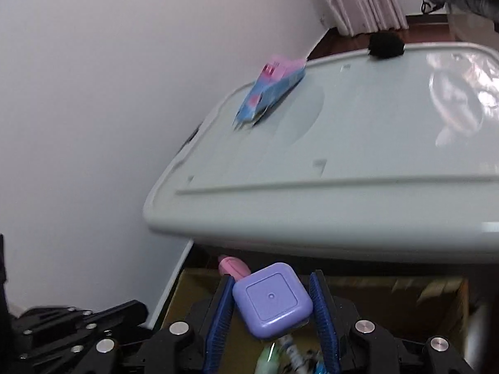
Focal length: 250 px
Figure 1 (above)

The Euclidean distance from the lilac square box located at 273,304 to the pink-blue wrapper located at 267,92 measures 386mm.
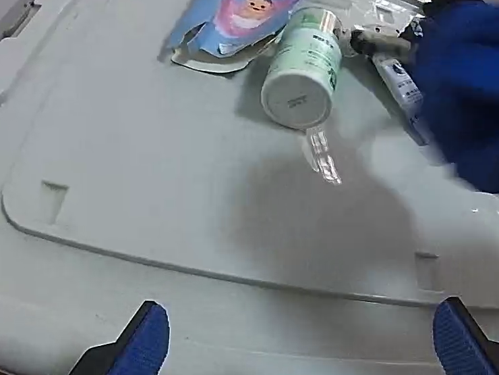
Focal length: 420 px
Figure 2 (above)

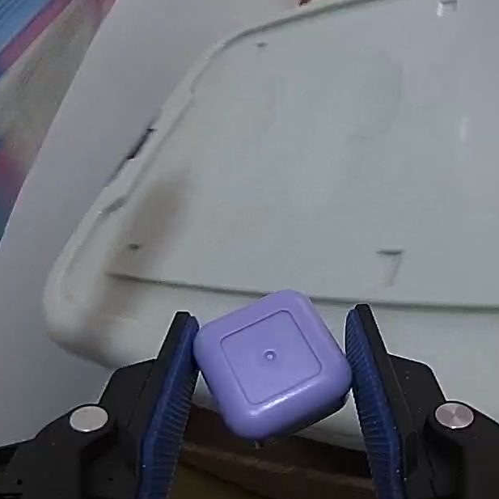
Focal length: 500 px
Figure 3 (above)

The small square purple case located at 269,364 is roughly 29mm across.
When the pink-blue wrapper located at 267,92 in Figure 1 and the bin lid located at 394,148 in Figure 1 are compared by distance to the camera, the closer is the bin lid.
